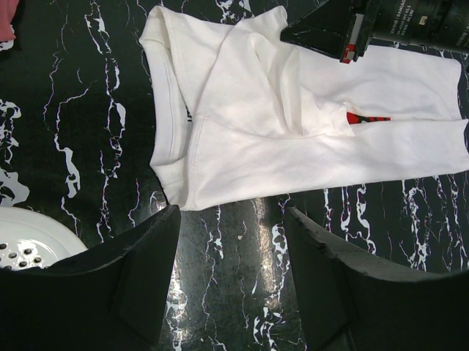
1. Given the gripper's current pointing direction, how far ahead of the fingertips is the white cloth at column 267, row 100?
25.2 centimeters
2. Is the gripper currently to the right of the white cloth, so that it must move left? Return a boolean.
false
